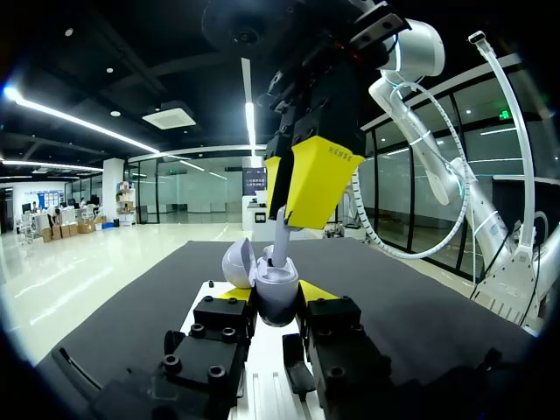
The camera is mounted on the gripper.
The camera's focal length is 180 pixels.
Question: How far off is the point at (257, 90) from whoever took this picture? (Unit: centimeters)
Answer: Roughly 270.8 centimeters.

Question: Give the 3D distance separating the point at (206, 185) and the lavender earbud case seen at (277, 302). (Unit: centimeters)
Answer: Roughly 527.9 centimeters in a straight line.

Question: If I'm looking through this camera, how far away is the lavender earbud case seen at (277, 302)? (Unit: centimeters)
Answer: Maybe 10.1 centimeters.

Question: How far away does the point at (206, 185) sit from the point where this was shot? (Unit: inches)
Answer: 190.9 inches or so.

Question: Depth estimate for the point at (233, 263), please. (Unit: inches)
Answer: I'd estimate 4.2 inches.

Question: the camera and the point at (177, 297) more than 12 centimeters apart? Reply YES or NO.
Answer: YES

